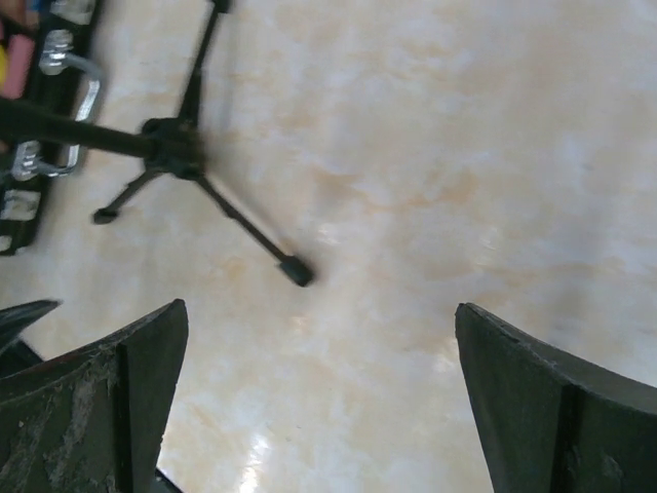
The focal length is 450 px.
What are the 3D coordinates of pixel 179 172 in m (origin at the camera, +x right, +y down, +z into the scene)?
(-0.095, -0.047, 0.282)

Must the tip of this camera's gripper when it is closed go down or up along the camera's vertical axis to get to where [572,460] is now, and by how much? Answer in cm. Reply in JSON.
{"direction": "down", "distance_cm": 1.7}

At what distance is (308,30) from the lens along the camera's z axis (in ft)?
0.904

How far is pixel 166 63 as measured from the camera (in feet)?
1.117

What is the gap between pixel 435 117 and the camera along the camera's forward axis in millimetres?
235

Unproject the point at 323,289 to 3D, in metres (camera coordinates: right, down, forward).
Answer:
(-0.003, 0.026, 0.270)

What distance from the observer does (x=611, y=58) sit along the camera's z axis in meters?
0.195

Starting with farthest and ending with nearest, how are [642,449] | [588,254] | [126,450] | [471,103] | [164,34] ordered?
1. [164,34]
2. [471,103]
3. [588,254]
4. [126,450]
5. [642,449]

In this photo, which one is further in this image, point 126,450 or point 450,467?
point 450,467

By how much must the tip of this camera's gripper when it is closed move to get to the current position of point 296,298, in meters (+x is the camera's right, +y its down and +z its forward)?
(-0.018, 0.011, 0.132)

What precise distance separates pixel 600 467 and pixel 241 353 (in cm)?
25.8

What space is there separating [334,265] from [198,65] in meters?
0.166

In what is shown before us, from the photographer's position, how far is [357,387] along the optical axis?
0.259 meters

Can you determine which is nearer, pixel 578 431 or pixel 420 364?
pixel 578 431

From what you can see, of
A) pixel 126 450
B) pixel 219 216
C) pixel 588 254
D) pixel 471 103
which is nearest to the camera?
pixel 126 450

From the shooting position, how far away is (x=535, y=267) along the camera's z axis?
21.1 centimetres

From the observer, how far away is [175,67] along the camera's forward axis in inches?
13.20

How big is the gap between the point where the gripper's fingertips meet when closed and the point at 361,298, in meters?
0.111

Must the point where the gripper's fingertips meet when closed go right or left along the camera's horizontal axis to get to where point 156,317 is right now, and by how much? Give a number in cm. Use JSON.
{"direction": "left", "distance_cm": 4.5}

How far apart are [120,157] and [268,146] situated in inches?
6.07

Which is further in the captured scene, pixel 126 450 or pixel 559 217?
pixel 559 217

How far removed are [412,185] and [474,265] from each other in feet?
0.178

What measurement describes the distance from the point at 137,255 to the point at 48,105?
0.512ft

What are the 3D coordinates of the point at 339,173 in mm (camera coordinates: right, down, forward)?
(6, -44, 265)

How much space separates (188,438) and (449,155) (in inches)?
10.70

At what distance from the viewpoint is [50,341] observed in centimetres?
42.4

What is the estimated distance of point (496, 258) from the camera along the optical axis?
0.722ft
